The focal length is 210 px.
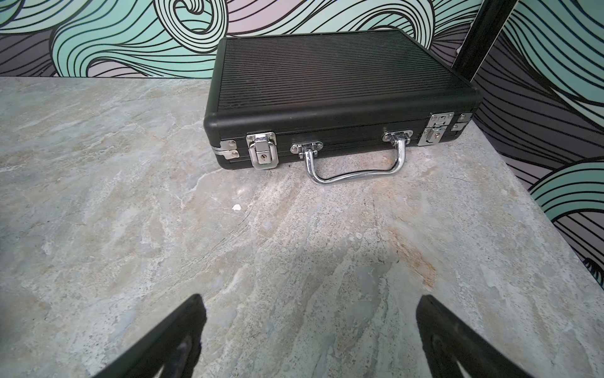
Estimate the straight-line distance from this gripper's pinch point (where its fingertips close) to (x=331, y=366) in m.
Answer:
0.08

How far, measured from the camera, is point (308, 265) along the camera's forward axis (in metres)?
0.18

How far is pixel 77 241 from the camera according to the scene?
0.19m

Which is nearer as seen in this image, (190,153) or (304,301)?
(304,301)

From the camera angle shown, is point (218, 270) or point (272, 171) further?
point (272, 171)

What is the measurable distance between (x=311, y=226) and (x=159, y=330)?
14.3cm

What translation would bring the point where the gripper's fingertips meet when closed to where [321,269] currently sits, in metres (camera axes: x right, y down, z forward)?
(0.012, 0.015, 0.085)

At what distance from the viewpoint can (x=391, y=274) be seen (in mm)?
179

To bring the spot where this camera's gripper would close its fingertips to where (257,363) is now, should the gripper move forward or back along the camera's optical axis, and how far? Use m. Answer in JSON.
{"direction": "forward", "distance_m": 0.046}

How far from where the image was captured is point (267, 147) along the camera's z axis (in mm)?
214

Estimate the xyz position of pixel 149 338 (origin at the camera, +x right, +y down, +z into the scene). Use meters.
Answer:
(-0.054, 0.048, 0.072)

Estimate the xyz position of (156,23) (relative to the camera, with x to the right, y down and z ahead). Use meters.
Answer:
(-0.255, -0.256, 0.357)

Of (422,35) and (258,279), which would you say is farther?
(422,35)

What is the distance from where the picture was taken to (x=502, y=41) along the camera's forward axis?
337mm

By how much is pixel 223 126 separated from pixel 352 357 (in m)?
0.20

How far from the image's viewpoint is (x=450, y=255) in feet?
0.63

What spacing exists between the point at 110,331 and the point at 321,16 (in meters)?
0.45

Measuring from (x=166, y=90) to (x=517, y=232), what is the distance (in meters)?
0.50

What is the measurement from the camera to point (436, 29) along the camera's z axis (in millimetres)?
374

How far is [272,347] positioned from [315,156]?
16.4 centimetres

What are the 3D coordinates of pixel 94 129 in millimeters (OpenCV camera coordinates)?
(-288, -71, 285)

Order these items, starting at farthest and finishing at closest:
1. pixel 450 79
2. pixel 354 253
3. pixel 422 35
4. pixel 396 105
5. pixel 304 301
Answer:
pixel 422 35, pixel 450 79, pixel 396 105, pixel 354 253, pixel 304 301

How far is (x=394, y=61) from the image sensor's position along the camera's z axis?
11.02 inches

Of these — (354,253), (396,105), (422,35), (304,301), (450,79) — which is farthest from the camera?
(422,35)

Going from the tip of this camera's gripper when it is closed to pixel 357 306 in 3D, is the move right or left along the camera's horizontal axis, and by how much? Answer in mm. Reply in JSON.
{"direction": "right", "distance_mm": 39}

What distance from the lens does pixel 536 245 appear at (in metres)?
0.20

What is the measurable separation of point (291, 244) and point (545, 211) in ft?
1.13
